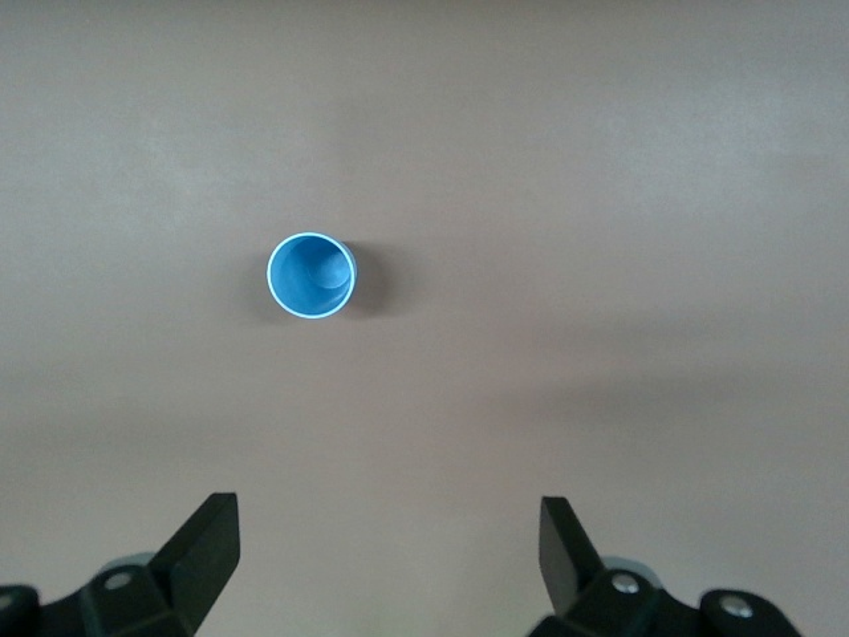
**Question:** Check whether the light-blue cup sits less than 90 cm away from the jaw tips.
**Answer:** Yes.

